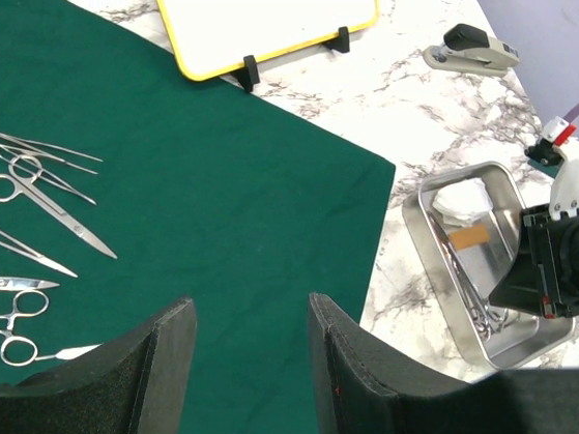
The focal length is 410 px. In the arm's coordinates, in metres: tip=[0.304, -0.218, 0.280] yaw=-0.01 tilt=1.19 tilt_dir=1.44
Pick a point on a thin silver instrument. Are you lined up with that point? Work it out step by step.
Thin silver instrument: pixel (19, 248)
Where the gripper would land if lowered vertically: (181, 350)
Offset right in the image ≈ -0.151 m
Offset up in the image ≈ 0.088 m
Image right, in the arm's axes = (cos(yaw), sin(yaw)) = (cos(-0.01), sin(-0.01)) = (1.000, -0.010)
Image up, in the arm's axes = (-sin(yaw), cos(yaw)) = (0.010, 1.000)
Move = offset right × image right + offset up × image up = -0.151 × (1.000, -0.010) + 0.088 × (0.010, 1.000) = (-0.150, 0.090) m
Target = tip + move = (0.304, -0.218) + (-0.150, 0.090) = (0.154, -0.128) m
Distance to move = √((-0.150)² + 0.090²) = 0.175 m
Lined up (within 0.02 m)? 0.175 ≥ 0.02, so no
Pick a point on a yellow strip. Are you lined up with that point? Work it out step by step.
Yellow strip: pixel (230, 68)
Where the gripper would land if lowered vertically: (181, 350)
Offset right in the image ≈ 0.034 m
Offset up in the image ≈ 0.305 m
Image right, in the arm's axes = (cos(yaw), sin(yaw)) = (cos(-0.01), sin(-0.01)) = (1.000, -0.010)
Image up, in the arm's axes = (-sin(yaw), cos(yaw)) = (0.010, 1.000)
Move = offset right × image right + offset up × image up = 0.034 × (1.000, -0.010) + 0.305 × (0.010, 1.000) = (0.037, 0.305) m
Target = tip + move = (0.304, -0.218) + (0.037, 0.305) = (0.341, 0.087) m
Distance to move = √(0.037² + 0.305²) = 0.307 m
Lined up (within 0.02 m)? 0.307 ≥ 0.02, so no
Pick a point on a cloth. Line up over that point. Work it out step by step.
Cloth: pixel (235, 206)
Where the gripper would land if lowered vertically: (181, 350)
Offset right in the image ≈ 0.049 m
Offset up in the image ≈ 0.153 m
Image right, in the arm's axes = (cos(yaw), sin(yaw)) = (cos(-0.01), sin(-0.01)) = (1.000, -0.010)
Image up, in the arm's axes = (-sin(yaw), cos(yaw)) = (0.010, 1.000)
Move = offset right × image right + offset up × image up = 0.049 × (1.000, -0.010) + 0.153 × (0.010, 1.000) = (0.051, 0.153) m
Target = tip + move = (0.304, -0.218) + (0.051, 0.153) = (0.355, -0.065) m
Distance to move = √(0.051² + 0.153²) = 0.161 m
Lined up before moving (within 0.02 m)? 0.161 ≥ 0.02, so no
